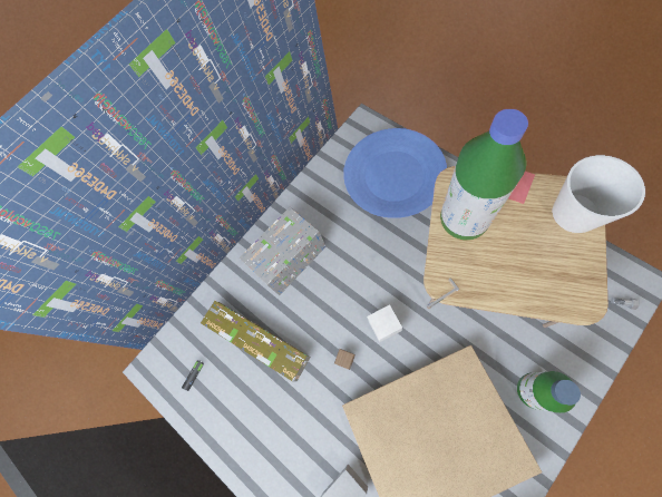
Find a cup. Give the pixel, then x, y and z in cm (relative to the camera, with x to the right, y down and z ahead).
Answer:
[597,194], at (36.0, -7.3, 50.9)

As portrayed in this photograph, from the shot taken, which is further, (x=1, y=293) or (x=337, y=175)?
(x=337, y=175)

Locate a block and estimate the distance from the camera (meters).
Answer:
(343, 494), 0.536 meters

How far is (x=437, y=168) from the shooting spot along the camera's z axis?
718mm

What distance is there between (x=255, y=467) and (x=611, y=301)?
62.8 cm

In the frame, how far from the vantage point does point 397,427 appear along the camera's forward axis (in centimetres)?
55.5

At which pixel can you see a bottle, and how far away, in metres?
(485, 176), 0.388 metres

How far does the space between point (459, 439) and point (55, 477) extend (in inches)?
23.65

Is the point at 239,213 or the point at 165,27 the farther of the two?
the point at 239,213

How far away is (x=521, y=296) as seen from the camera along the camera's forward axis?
0.496 meters

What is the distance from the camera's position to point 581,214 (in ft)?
1.504

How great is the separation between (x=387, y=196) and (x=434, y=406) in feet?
1.227

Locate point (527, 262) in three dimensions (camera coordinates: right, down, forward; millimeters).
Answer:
(266, 19, 510)

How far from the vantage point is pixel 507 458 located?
524 mm

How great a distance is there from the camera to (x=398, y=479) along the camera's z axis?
533 mm

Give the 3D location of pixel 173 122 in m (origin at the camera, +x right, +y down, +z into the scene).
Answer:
(-0.241, -0.194, 0.583)

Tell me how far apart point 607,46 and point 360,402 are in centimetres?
210.8

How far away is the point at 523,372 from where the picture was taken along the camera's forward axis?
0.595 m

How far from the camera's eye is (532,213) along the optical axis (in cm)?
53.2

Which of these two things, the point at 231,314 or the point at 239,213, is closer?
the point at 231,314

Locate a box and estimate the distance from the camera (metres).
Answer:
(439, 439), 0.543 metres
